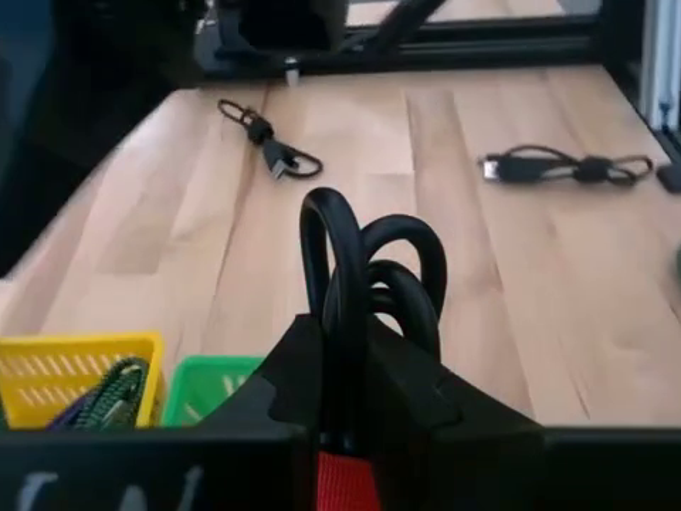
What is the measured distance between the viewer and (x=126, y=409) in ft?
0.62

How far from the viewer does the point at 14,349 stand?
0.21 metres

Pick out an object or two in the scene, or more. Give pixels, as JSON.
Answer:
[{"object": "red band", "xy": [346, 483]}]

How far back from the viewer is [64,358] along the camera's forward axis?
0.21 m

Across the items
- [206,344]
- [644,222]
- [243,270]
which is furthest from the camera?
[644,222]

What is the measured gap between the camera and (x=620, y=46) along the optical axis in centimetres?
45.5

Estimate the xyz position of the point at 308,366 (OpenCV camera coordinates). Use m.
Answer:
(-0.006, 0.019, 0.077)

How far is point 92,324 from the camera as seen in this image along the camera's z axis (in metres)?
0.28

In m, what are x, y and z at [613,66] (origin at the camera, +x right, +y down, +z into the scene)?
(0.260, -0.181, 0.463)

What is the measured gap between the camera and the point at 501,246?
32.1cm

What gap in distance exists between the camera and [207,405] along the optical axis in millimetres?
208

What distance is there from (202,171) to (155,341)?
8.37 inches

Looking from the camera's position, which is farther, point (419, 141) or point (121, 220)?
point (419, 141)

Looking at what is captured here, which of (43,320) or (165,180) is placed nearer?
(43,320)

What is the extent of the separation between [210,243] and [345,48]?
273 millimetres

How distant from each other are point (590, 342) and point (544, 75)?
305mm

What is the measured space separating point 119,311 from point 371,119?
0.27 meters

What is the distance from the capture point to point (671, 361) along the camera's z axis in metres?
0.26
